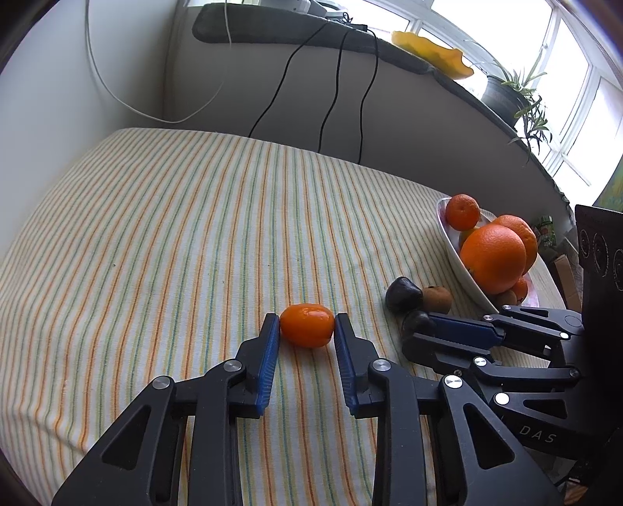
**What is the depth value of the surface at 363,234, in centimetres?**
20.2 cm

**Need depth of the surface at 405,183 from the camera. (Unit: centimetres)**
30.2 cm

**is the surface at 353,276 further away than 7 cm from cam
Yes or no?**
Yes

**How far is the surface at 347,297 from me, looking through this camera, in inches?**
6.1 in

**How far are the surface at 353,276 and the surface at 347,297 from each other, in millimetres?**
20 mm

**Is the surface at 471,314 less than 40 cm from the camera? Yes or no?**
Yes

